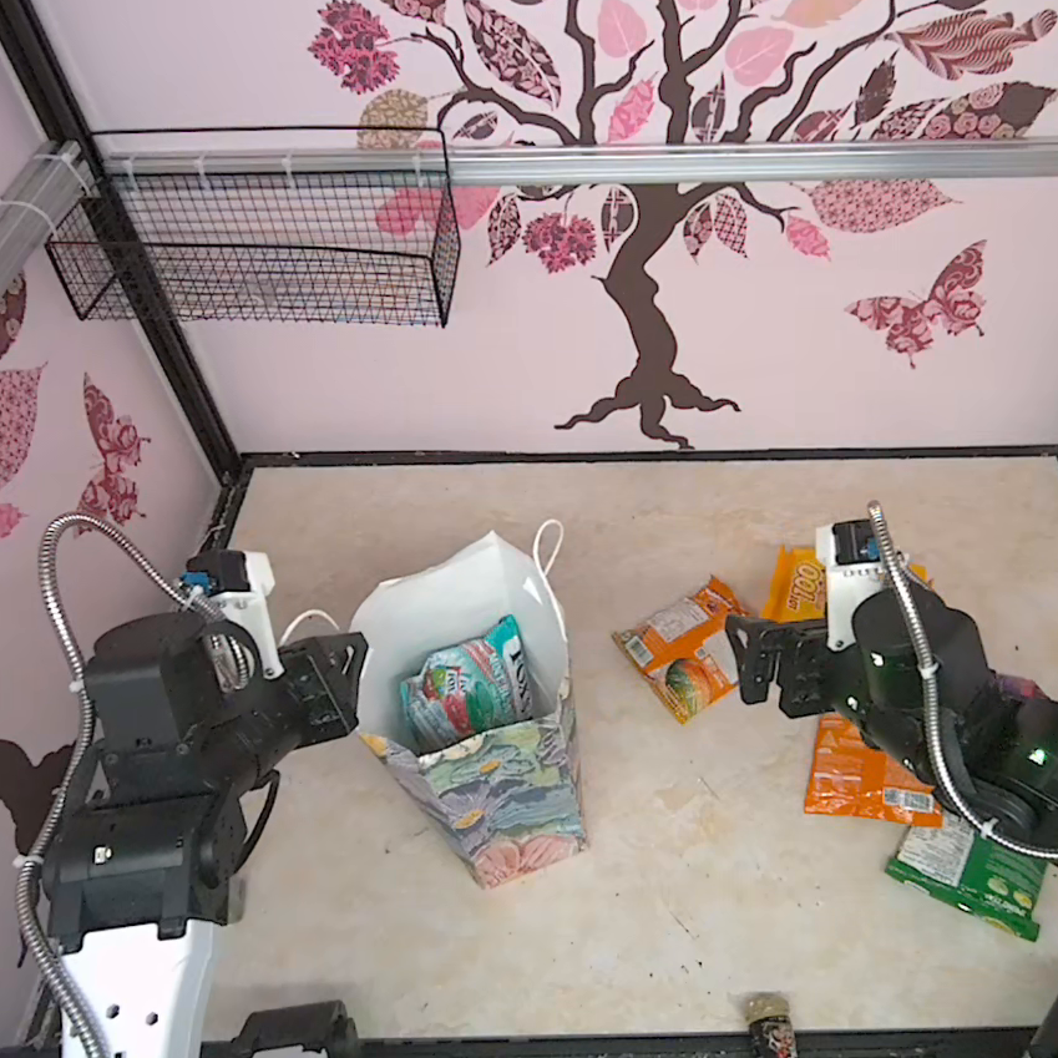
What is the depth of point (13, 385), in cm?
83.7
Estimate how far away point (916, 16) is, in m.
0.856
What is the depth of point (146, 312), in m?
1.024
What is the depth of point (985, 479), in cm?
122.0
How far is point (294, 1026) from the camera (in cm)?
66.4
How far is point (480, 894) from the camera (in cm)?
86.1
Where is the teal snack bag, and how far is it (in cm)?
(485, 688), 88.9 cm
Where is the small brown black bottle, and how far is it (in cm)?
(769, 1016), 76.7 cm
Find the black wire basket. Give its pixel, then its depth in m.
(195, 219), 0.956 m
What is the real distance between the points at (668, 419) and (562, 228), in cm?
31.4
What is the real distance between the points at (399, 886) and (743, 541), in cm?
56.8
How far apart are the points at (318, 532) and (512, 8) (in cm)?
64.2
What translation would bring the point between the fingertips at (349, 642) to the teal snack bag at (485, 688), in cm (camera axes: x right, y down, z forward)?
7.9, 6.6, 18.1
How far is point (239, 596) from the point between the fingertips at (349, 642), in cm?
11.8
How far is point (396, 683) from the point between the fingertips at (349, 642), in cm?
13.5
